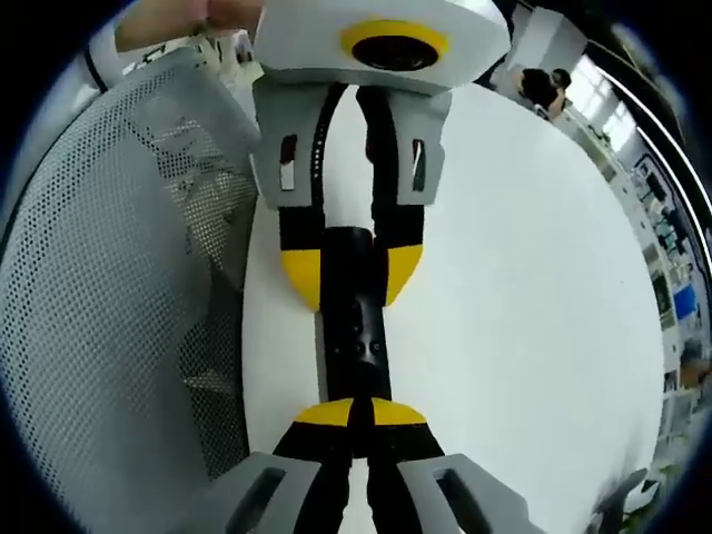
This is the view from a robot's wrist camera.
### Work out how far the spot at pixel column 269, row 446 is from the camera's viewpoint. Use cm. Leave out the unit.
11.4

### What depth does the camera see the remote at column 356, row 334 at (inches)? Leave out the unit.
5.5

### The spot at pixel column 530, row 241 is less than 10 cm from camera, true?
Nope

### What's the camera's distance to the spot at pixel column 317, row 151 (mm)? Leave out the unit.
98

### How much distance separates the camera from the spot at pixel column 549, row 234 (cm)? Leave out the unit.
21.9

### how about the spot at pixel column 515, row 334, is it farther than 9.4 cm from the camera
Yep

